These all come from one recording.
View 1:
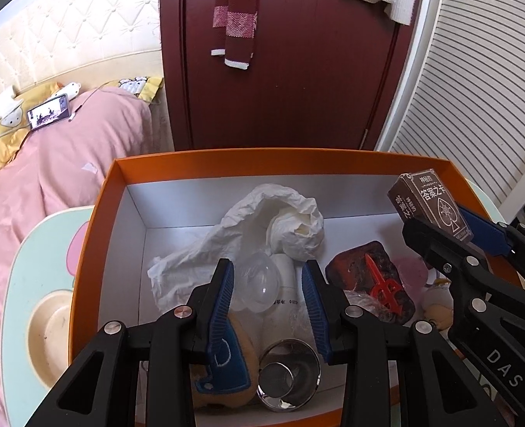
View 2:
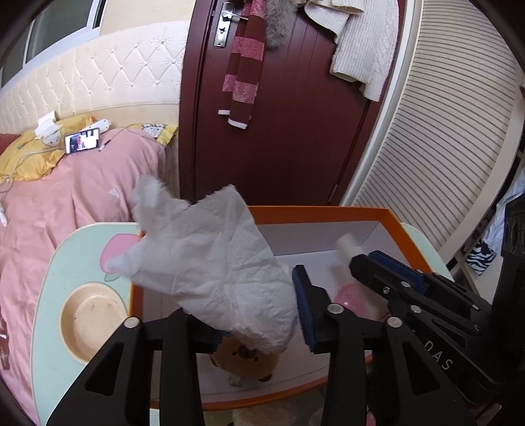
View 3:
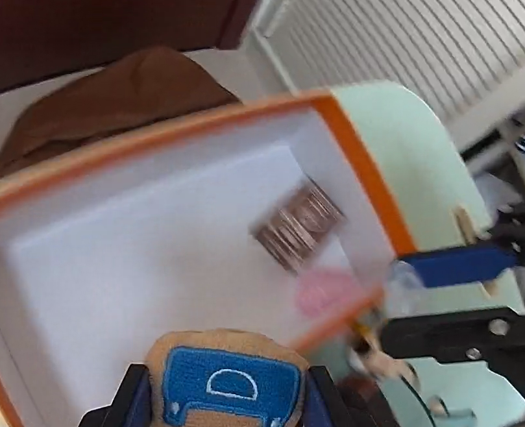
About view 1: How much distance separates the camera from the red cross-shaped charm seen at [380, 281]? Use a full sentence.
From the lens, the red cross-shaped charm seen at [380, 281] is about 0.118 m away.

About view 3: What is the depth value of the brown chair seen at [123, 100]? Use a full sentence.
Looking through the camera, the brown chair seen at [123, 100] is about 0.595 m away.

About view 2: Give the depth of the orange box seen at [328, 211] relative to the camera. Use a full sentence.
Seen from the camera, the orange box seen at [328, 211] lies at a depth of 0.172 m.

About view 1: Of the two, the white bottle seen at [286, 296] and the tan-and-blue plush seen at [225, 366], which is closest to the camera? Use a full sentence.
Of the tan-and-blue plush seen at [225, 366] and the white bottle seen at [286, 296], the one nearer the lens is the tan-and-blue plush.

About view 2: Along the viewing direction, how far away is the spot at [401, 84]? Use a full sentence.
The range from the camera to the spot at [401, 84] is 0.529 m.

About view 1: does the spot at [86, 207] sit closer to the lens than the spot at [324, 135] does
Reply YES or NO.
YES.

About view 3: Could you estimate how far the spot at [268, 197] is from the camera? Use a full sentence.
The distance between the lens and the spot at [268, 197] is 0.227 m.

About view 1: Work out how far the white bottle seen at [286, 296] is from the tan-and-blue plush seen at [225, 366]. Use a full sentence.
The vector from the white bottle seen at [286, 296] to the tan-and-blue plush seen at [225, 366] has a length of 0.049 m.

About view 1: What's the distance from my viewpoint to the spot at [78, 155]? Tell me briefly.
The spot at [78, 155] sits 0.337 m from the camera.

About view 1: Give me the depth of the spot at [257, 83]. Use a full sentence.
The distance from the camera to the spot at [257, 83] is 0.663 m.

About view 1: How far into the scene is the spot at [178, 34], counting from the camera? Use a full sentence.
The distance from the camera to the spot at [178, 34] is 0.492 m.

